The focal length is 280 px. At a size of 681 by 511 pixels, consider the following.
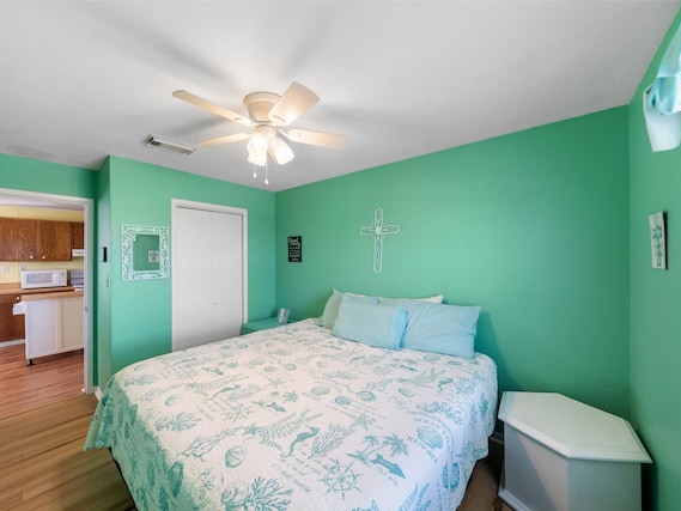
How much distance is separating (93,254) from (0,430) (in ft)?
5.28

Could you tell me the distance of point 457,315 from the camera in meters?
2.18

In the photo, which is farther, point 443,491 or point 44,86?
point 44,86

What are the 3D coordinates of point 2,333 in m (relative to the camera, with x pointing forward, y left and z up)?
(3.97, 5.15, -1.19)

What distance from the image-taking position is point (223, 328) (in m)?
3.43

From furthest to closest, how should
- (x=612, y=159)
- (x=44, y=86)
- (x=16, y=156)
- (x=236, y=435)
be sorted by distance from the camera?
(x=16, y=156), (x=612, y=159), (x=44, y=86), (x=236, y=435)

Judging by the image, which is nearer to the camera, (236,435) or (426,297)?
(236,435)

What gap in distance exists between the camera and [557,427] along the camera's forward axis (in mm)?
1585

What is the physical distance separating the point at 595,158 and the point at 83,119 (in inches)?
133

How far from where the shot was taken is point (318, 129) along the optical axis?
6.67 ft

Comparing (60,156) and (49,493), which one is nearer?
(49,493)

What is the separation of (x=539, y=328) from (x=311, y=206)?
8.37 ft

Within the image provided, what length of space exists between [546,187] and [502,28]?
1.28m

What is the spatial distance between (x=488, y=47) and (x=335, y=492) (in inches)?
72.3

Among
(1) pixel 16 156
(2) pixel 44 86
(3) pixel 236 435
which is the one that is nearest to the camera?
(3) pixel 236 435

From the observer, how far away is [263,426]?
1191 millimetres

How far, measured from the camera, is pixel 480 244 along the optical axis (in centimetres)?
235

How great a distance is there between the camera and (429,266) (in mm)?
2613

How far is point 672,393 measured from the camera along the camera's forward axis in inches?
47.6

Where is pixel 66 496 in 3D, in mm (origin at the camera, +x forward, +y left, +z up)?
(1597, 1661, -1454)

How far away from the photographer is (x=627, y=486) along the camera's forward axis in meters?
1.39

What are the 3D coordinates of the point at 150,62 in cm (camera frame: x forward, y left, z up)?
(128, 91, 91)

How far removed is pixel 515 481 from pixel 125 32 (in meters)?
2.96
